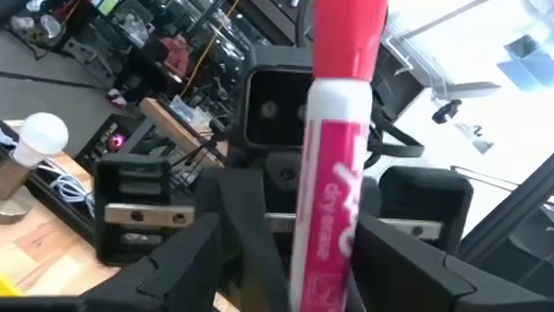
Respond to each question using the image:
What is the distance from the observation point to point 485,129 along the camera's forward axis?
150.69 inches

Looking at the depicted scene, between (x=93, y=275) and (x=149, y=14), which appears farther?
(x=149, y=14)

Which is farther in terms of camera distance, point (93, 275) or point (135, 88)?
point (135, 88)

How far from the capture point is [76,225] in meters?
0.536

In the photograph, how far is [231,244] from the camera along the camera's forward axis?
0.115 metres

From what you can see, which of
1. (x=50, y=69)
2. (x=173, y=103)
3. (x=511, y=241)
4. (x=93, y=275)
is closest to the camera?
(x=93, y=275)

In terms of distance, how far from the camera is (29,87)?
9.432ft

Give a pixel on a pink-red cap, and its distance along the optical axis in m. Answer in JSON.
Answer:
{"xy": [349, 22], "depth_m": 0.085}

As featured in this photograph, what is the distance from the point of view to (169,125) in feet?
5.934

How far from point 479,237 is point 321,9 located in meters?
0.597

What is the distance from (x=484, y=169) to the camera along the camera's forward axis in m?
4.007

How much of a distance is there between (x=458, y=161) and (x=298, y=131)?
4.106m

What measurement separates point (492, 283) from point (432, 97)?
427.4 cm

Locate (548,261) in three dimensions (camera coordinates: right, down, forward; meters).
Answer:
(1.628, 0.636, 2.139)

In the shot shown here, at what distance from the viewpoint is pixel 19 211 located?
1.496ft

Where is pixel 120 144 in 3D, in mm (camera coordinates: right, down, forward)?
(-1066, -79, 2282)

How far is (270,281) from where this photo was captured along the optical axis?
0.100 meters

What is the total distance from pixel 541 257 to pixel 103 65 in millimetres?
4859
